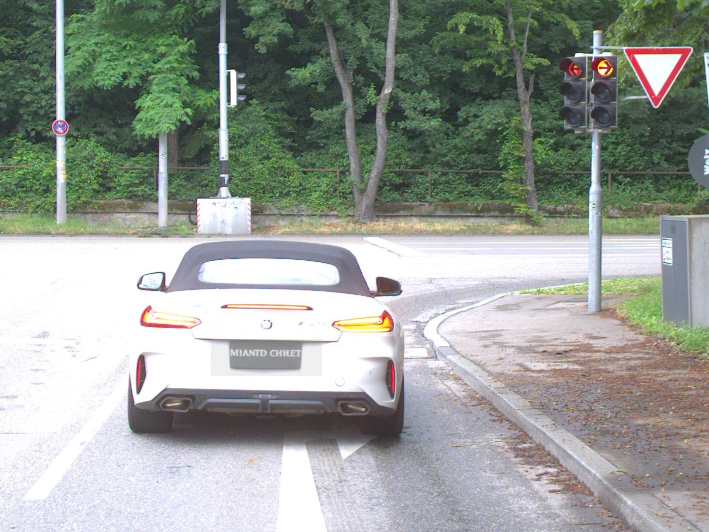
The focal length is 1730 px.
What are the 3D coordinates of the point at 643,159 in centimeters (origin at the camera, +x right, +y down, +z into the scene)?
(797, -292, 4786)

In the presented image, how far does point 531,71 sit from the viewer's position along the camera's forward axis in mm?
46432

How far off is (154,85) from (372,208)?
788 cm

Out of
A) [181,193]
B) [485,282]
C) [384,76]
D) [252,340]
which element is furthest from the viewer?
[384,76]

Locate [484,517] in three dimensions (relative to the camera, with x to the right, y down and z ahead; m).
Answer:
(0.67, 1.28, 8.91)

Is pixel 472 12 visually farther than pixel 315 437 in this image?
Yes

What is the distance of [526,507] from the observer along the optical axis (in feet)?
29.5

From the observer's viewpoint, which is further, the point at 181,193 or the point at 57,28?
the point at 57,28

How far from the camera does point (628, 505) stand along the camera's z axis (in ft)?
28.9

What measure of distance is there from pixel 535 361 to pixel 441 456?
18.7 feet

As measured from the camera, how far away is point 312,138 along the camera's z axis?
164 ft

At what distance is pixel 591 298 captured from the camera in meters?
24.0

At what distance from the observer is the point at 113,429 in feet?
38.7

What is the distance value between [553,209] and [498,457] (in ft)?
118

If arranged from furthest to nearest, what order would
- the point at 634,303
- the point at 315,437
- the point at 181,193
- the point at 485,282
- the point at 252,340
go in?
the point at 181,193
the point at 485,282
the point at 634,303
the point at 315,437
the point at 252,340

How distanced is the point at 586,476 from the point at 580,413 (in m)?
2.39

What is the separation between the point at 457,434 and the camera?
11982 millimetres

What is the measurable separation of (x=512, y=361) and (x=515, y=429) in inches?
173

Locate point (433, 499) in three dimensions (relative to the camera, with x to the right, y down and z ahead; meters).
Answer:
(0.43, 1.26, 9.43)

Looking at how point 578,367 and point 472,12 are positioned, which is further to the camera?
point 472,12

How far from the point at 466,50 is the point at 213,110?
7.17m

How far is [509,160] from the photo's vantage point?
47878 mm

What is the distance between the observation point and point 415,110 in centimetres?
4960
